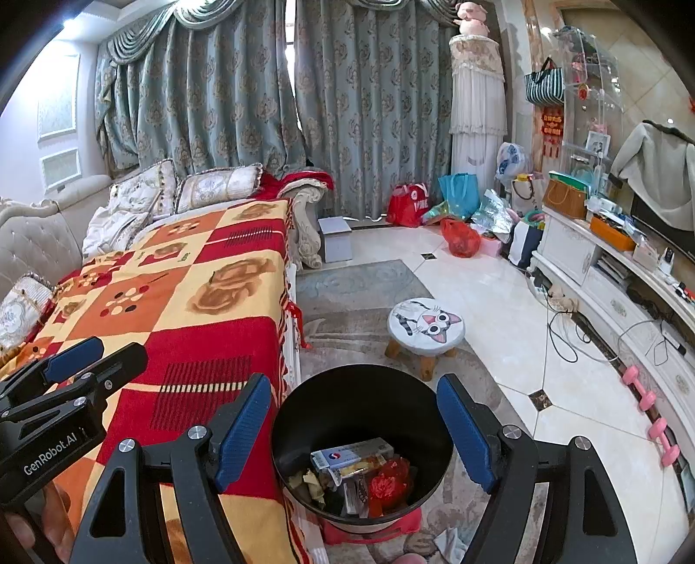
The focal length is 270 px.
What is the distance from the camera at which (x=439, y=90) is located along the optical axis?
5.302ft

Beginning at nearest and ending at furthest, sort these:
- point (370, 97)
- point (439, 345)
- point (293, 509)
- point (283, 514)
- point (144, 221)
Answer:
point (283, 514) < point (293, 509) < point (439, 345) < point (144, 221) < point (370, 97)

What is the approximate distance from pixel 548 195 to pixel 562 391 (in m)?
1.05

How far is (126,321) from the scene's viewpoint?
0.41 metres

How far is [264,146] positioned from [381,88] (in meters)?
1.05

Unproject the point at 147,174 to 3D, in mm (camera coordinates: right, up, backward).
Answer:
(-1572, 1051, -1451)

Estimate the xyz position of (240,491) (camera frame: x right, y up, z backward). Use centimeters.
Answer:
(-10.3, -17.3, -19.5)

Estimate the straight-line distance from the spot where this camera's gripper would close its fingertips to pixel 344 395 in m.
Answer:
0.24

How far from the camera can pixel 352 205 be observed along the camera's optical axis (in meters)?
2.18

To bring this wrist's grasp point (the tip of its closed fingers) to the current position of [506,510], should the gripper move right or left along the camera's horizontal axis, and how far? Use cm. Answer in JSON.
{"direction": "right", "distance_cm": 3.9}

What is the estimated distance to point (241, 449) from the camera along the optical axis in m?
0.08

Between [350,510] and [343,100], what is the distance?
233.3 centimetres

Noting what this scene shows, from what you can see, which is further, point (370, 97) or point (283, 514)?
point (370, 97)

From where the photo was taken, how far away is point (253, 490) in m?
0.20

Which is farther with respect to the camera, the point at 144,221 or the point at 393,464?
the point at 144,221

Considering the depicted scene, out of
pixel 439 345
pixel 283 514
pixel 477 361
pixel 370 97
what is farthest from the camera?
pixel 370 97

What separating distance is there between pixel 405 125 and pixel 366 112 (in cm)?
35.6

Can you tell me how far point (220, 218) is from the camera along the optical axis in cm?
91.3

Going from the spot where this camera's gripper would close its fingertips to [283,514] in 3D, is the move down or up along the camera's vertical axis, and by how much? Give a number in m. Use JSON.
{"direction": "down", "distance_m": 0.159}

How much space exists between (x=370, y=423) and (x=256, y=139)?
1.95 metres

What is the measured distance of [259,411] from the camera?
102 mm

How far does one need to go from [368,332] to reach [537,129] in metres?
1.97

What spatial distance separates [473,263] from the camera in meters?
1.58

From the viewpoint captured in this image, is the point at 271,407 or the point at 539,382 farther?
the point at 539,382

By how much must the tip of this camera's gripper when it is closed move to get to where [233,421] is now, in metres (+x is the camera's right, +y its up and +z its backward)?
(-0.042, -0.003, 0.046)

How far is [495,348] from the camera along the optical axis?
98.6 centimetres

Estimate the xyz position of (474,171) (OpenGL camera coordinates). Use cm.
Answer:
(101.2, 111.5, -180.4)
